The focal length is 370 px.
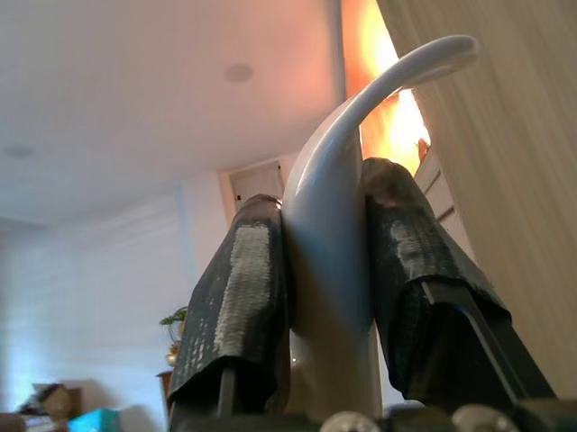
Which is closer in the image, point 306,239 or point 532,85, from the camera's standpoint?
point 306,239

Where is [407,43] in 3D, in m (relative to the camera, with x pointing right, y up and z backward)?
(0.288, 0.406, -0.874)

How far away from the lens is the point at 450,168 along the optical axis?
802mm

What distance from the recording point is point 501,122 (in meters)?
0.801

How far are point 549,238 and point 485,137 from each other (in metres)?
0.249

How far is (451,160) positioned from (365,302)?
817mm

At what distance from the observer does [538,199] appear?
766 mm

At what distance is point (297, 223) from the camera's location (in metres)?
0.075

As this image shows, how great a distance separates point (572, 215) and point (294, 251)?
891mm

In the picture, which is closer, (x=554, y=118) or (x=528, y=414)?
(x=528, y=414)

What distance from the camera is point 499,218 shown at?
76.7cm

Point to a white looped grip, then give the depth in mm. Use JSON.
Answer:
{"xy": [326, 193], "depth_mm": 73}

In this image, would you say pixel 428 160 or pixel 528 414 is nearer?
pixel 528 414

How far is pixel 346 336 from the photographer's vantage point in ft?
0.251

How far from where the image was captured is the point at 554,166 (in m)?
0.772

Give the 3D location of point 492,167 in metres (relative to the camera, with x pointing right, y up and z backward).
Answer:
(0.446, 0.096, -0.787)

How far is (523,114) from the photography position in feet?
2.610
